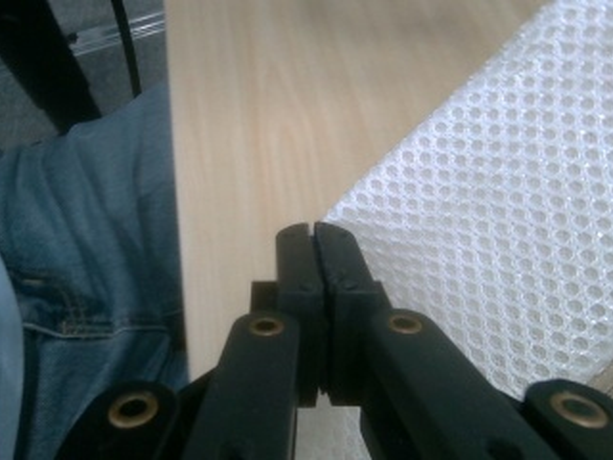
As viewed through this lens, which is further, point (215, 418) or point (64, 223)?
point (64, 223)

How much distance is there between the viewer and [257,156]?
0.751 feet

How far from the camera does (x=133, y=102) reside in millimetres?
315

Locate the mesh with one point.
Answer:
(518,209)

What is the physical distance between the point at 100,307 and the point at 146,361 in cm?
4.5

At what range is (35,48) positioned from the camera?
36.8 centimetres

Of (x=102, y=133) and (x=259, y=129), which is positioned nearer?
(x=259, y=129)

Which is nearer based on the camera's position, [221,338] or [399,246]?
[399,246]

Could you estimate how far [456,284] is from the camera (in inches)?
5.43

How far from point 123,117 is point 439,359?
306 mm

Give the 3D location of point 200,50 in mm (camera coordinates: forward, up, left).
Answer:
(265, 116, 69)

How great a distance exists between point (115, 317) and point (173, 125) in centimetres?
12.4

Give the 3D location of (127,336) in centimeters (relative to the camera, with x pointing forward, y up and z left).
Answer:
(24.9, -6.6, 11.1)

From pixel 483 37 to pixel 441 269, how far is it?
17.0 centimetres

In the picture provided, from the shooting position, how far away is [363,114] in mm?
232

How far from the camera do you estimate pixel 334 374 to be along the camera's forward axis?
0.266 ft

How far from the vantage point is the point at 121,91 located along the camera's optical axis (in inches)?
49.09

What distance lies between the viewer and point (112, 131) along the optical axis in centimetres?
30.0
